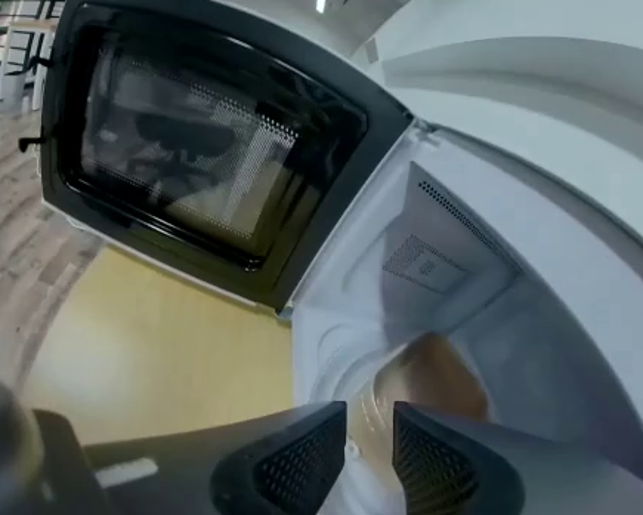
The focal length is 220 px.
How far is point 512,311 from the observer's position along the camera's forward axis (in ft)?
0.81

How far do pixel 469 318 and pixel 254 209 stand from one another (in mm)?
339

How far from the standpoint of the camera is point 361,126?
15.9cm

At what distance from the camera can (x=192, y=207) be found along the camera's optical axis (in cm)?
21.9

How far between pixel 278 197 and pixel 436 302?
0.26 m

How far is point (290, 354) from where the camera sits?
0.24m

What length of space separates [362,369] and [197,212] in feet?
0.75

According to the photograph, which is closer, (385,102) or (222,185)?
(385,102)

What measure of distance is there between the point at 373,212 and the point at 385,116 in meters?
0.08

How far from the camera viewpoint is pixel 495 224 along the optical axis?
2.87 inches

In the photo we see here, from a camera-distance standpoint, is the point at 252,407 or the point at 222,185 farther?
the point at 222,185

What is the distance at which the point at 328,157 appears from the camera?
0.18 metres

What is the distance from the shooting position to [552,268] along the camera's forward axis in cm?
4.7

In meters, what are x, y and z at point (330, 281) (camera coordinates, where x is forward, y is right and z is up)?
(0.230, 0.009, -0.025)

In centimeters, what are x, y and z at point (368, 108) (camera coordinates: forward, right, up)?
(15.2, 3.0, 11.0)

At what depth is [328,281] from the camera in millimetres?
229

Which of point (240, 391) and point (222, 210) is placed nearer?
point (240, 391)

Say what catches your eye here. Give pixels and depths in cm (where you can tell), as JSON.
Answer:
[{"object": "round container", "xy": [429, 373]}, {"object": "open door", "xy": [218, 145], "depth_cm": 18.6}, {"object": "microwave", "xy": [521, 296], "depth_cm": 24.1}]
